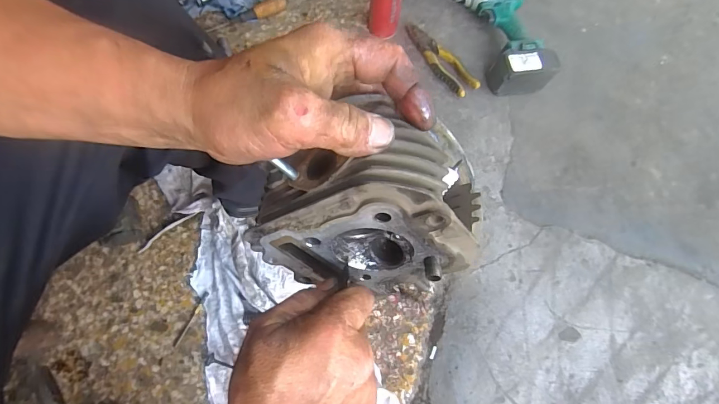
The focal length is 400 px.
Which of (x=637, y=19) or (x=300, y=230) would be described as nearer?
(x=300, y=230)

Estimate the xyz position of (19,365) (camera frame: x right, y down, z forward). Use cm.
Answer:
(-54.8, 26.3, 61.4)

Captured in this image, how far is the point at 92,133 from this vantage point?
0.740 feet

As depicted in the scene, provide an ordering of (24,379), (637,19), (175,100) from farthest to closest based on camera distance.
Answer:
1. (637,19)
2. (24,379)
3. (175,100)

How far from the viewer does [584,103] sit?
826 mm

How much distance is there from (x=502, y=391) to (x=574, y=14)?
0.784 metres

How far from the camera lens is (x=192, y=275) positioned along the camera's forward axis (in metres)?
0.662

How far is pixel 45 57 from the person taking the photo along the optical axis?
198mm

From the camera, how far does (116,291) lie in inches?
25.68

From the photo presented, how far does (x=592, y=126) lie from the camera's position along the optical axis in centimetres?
81.3

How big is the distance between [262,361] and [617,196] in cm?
79.1

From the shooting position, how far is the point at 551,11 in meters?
0.879

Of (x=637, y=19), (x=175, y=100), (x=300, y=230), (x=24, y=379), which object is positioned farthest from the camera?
(x=637, y=19)

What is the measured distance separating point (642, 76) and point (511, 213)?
0.458m

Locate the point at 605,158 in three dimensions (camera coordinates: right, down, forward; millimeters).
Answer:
(480, -85, 802)

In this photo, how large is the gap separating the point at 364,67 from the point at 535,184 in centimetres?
63.4

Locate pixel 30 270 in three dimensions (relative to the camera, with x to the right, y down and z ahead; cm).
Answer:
(-25.4, 5.3, 29.7)

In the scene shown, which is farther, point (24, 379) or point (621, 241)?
point (621, 241)

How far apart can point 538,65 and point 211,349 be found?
2.455 feet

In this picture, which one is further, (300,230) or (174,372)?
(174,372)

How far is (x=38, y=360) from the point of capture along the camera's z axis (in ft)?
1.918

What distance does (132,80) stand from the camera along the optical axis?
0.197m

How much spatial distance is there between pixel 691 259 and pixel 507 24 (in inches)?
22.33
